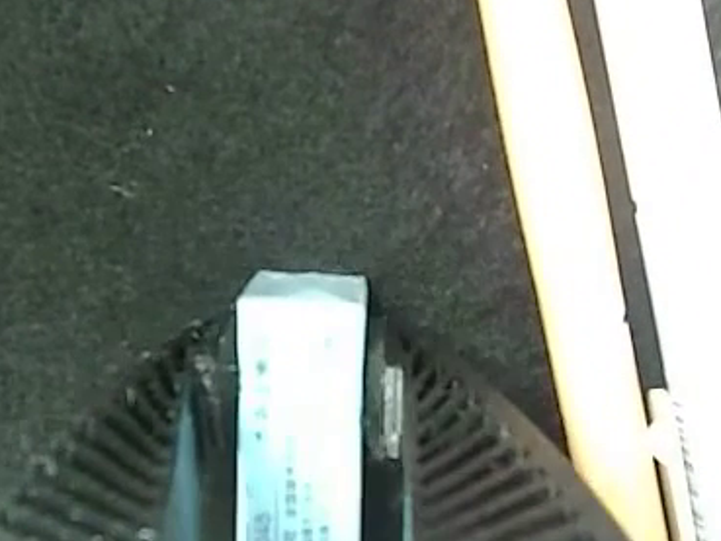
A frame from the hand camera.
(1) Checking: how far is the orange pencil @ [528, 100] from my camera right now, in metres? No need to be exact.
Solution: Roughly 0.11 m from the viewpoint.
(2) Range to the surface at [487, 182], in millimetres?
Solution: That's 119 mm.
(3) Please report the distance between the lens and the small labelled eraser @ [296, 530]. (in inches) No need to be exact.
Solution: 5 in or so.
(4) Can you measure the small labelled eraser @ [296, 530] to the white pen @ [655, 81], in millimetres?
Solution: Best guess: 73 mm.
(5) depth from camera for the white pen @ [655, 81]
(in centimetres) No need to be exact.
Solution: Looks like 11 cm.
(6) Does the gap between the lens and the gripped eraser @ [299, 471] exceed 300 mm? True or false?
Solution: false
